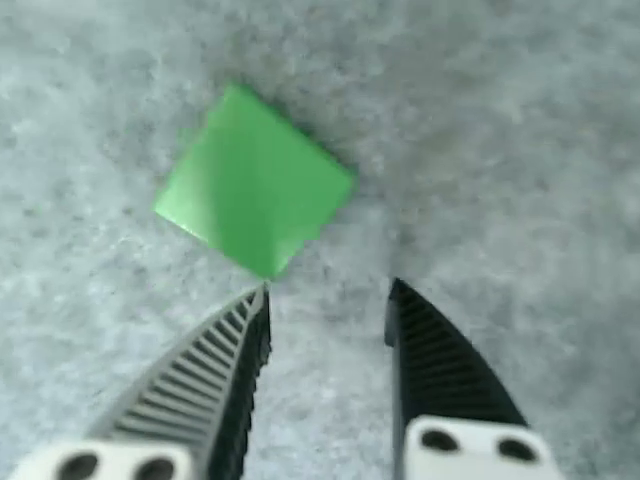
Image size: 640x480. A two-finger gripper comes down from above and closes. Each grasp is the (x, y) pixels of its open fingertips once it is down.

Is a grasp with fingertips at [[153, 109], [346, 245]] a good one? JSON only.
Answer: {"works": true}

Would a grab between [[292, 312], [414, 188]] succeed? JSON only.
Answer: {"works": false, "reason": "misses"}

